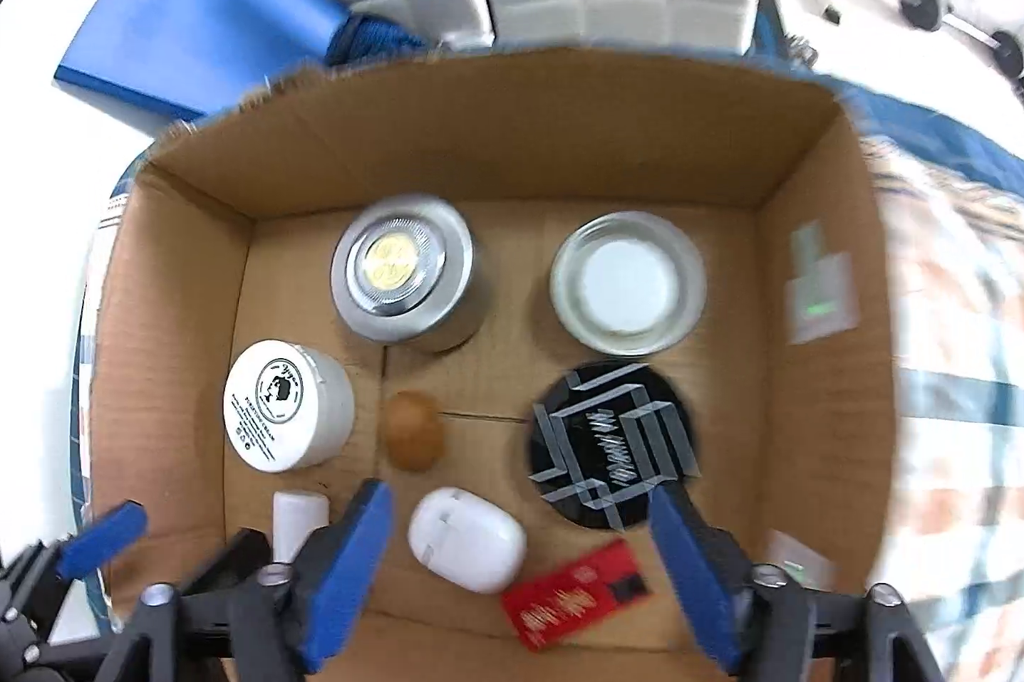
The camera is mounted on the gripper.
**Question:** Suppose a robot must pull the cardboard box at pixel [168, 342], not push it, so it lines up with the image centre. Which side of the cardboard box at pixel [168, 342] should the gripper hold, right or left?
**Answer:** right

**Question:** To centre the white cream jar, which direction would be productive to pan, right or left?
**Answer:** left

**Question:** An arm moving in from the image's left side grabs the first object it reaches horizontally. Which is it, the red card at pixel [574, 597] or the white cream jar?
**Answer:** the white cream jar

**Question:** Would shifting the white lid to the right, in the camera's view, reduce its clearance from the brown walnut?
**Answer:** no

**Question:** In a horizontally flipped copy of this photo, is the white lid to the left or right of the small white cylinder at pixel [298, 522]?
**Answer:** left

